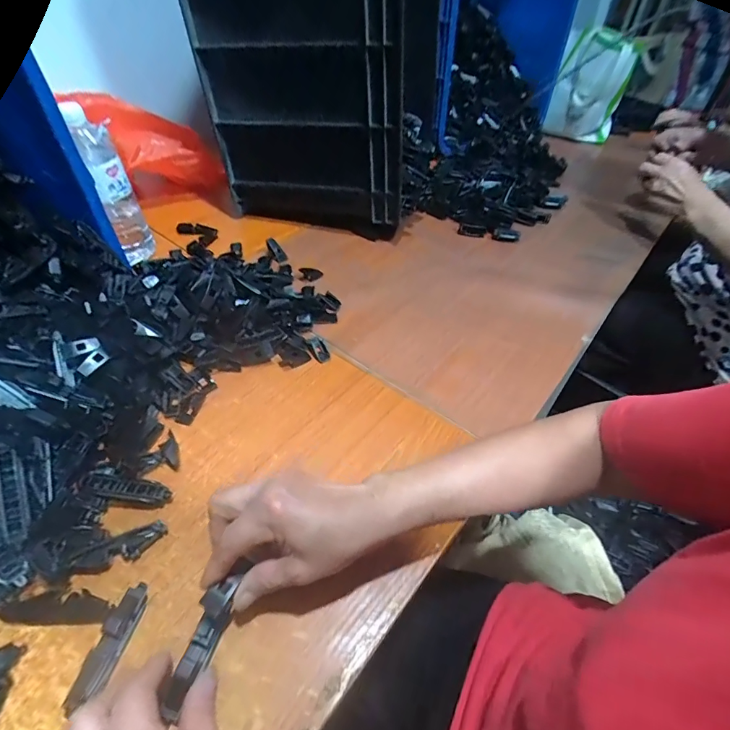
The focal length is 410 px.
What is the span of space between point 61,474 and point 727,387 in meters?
0.531

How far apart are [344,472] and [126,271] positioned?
0.379 m

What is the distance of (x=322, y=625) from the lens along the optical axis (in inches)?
12.67

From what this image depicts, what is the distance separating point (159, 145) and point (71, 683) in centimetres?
79.1

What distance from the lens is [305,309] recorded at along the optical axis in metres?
0.554

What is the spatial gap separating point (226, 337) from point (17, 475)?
241 mm

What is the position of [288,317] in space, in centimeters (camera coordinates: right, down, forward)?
(-10.0, -6.1, 53.4)

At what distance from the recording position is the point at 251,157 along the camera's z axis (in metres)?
0.711

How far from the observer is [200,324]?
50.9 cm

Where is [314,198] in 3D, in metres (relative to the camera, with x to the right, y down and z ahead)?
(-0.090, -0.299, 0.739)

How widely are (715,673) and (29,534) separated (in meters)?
0.450

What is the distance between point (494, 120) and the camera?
1.122 metres

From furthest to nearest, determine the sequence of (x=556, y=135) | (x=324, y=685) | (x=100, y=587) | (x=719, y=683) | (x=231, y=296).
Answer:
(x=556, y=135), (x=231, y=296), (x=100, y=587), (x=324, y=685), (x=719, y=683)

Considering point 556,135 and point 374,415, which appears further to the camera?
point 556,135

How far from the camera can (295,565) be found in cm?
28.7

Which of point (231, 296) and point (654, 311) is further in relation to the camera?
point (654, 311)

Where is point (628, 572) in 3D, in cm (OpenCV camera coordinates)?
(50.2, 39.6, 78.6)

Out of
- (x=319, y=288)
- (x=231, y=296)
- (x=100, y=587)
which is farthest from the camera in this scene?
(x=319, y=288)

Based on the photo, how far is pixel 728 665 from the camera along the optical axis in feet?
0.633

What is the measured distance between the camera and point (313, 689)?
29.5 centimetres

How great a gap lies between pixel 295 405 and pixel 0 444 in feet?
0.850

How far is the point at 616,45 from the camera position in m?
1.270

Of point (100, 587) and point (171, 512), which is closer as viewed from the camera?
point (100, 587)
